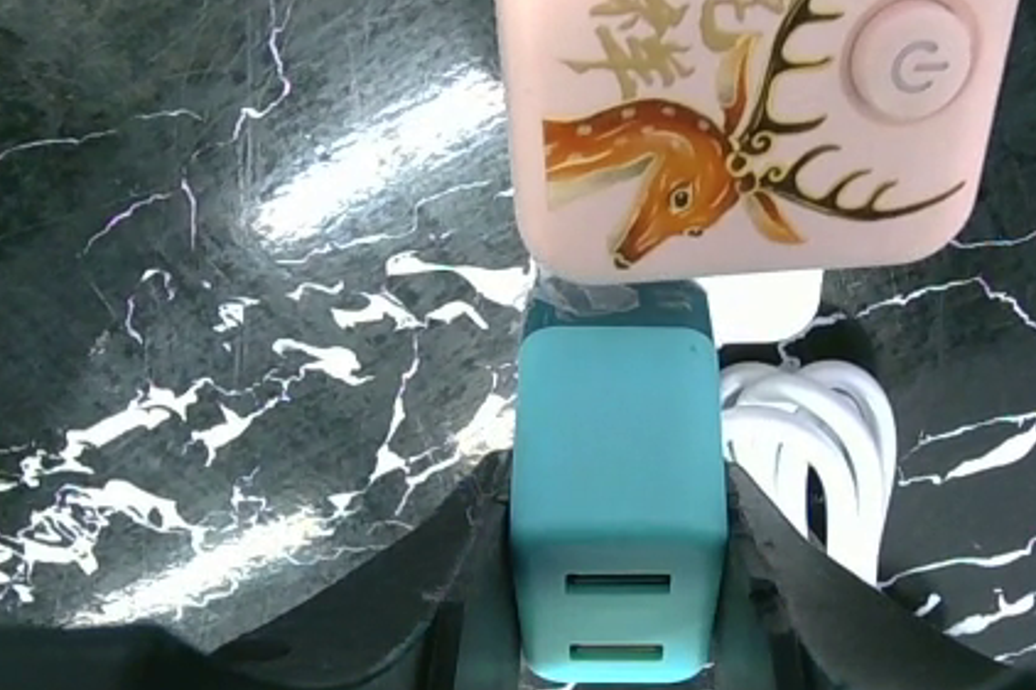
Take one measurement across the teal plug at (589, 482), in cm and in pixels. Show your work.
Actual span ≈ 2.5 cm
Edge pixels: (514, 482), (722, 482)
Apparent span = 722 − 514 = 208 px
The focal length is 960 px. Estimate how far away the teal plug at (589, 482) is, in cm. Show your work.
Depth = focal length × actual span ÷ apparent span = 960 × 2.5 ÷ 208 = 11.5 cm
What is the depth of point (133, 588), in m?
0.281
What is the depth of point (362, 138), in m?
0.200
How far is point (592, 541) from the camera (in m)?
0.113
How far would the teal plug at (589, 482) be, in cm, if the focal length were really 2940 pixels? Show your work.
Depth = focal length × actual span ÷ apparent span = 2940 × 2.5 ÷ 208 = 35.3 cm
